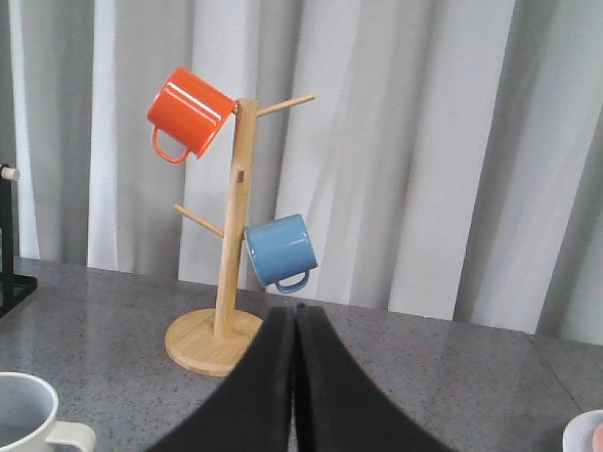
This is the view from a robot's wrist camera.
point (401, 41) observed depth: 63.5 centimetres
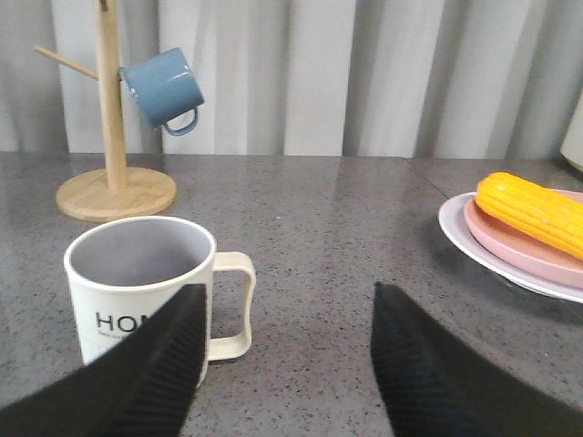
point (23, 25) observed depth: 60.8 centimetres
